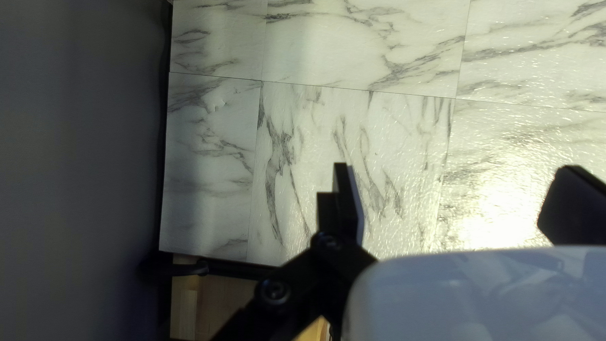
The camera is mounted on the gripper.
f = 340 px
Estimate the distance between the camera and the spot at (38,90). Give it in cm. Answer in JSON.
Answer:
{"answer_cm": 36.2}
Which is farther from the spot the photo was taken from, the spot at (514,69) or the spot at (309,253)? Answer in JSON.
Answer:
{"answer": "spot at (514,69)"}
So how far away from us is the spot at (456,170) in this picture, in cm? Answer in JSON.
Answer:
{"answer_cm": 54.2}
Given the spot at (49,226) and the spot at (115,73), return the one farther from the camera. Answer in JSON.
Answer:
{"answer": "spot at (115,73)"}
